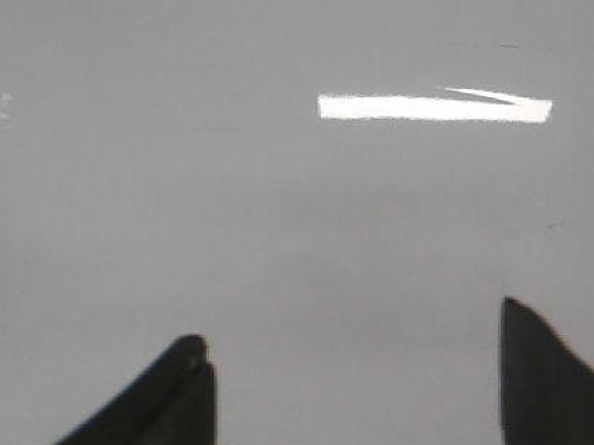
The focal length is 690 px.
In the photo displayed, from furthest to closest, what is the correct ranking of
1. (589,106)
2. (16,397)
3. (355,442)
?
(16,397) → (355,442) → (589,106)

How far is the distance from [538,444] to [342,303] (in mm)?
294

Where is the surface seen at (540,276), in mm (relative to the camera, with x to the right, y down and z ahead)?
(133, 29, 373)

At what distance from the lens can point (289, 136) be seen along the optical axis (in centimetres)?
38.8

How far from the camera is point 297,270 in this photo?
39.3 centimetres

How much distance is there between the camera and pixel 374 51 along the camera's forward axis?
37.7cm

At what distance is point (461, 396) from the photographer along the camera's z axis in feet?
1.253

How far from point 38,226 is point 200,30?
145 millimetres

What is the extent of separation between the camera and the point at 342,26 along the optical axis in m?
0.378

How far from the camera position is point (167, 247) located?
0.404 meters

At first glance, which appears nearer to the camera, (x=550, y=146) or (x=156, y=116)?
(x=550, y=146)

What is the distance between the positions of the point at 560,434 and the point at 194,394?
5.0 centimetres

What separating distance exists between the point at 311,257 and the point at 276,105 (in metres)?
0.088

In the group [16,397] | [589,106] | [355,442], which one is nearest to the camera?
[589,106]

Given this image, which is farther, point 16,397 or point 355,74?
point 16,397

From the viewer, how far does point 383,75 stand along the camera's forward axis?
1.238 feet

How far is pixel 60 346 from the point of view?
417mm

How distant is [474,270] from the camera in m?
0.378

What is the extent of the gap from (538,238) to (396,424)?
0.423 ft

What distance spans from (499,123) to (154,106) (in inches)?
7.58

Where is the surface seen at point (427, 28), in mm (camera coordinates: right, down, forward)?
(71, -106, 372)

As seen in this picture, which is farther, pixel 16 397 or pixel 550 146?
pixel 16 397

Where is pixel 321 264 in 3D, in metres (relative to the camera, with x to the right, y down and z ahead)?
(0.014, 0.024, 0.391)
